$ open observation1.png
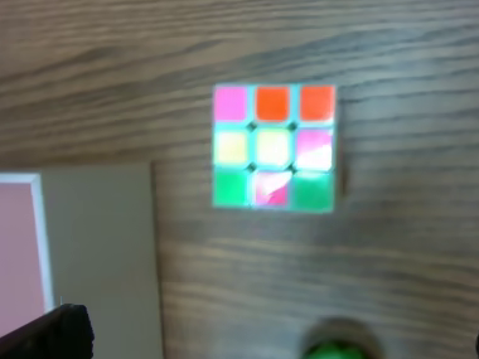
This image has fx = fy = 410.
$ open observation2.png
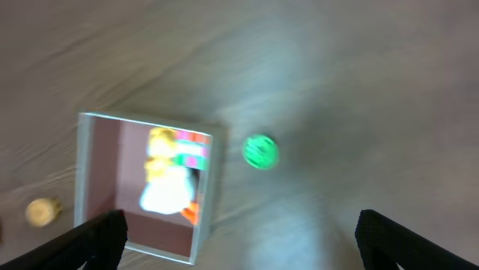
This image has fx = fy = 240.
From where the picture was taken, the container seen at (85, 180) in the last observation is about 369 millimetres away.
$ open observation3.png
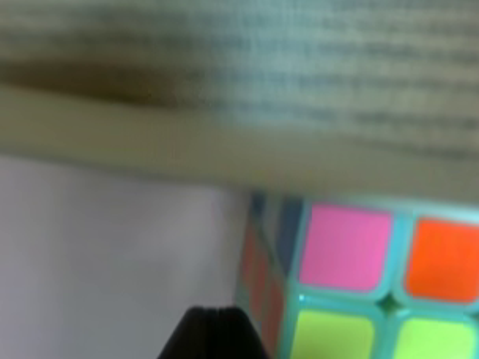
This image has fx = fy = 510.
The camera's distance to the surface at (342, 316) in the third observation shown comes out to 94 millimetres.
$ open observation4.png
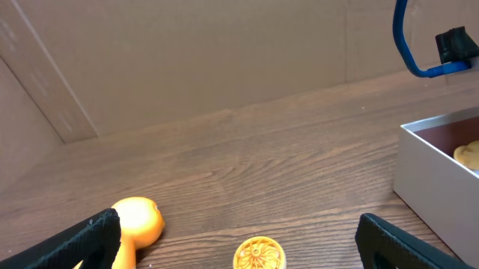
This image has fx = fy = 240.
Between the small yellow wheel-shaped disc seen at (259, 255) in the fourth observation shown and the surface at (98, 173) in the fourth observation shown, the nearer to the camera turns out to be the small yellow wheel-shaped disc seen at (259, 255) in the fourth observation shown.
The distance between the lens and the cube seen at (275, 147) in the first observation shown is 178 millimetres.
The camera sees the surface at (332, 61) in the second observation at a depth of 364 millimetres.
